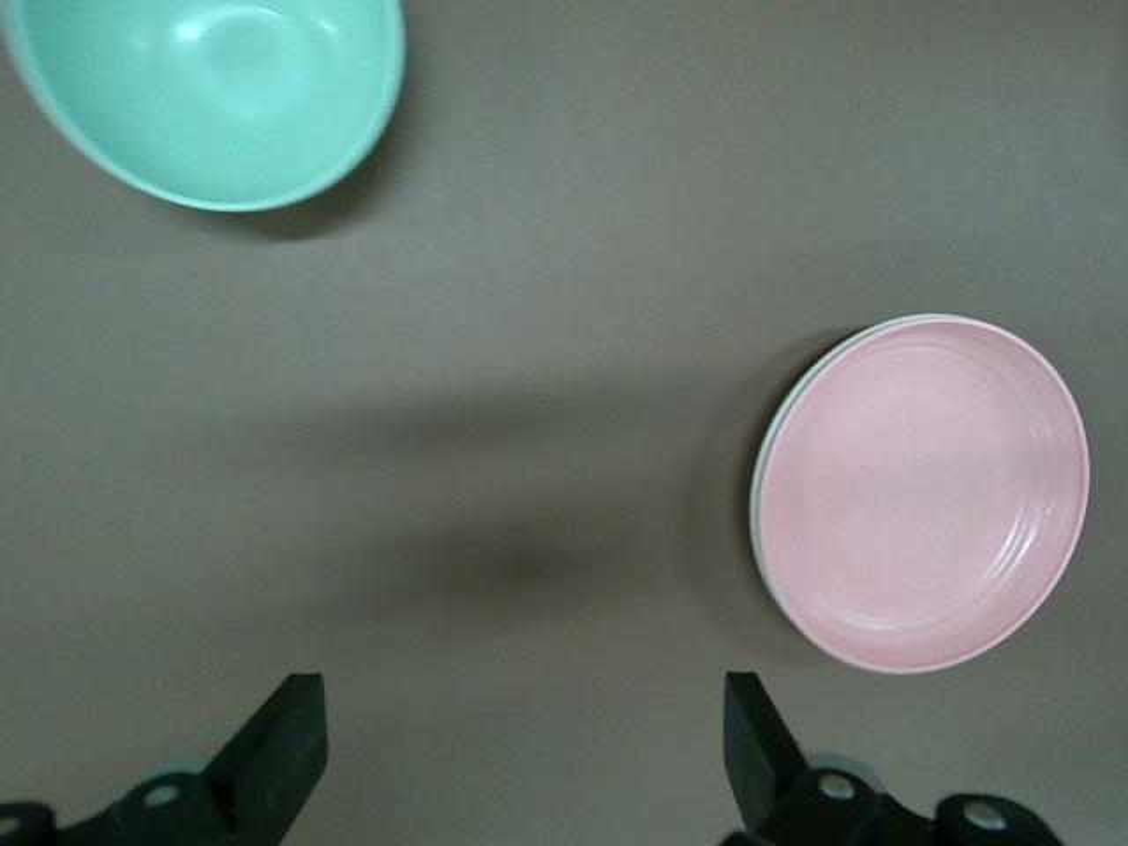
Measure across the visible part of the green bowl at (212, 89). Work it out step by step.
Real size ~ 12.6 cm
Opposite edges: (39, 106), (395, 106)
Size in the image = 395 - 39 = 356 px
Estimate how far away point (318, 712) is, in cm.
14.8
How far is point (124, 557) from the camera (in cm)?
33.1
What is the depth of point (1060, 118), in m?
0.37
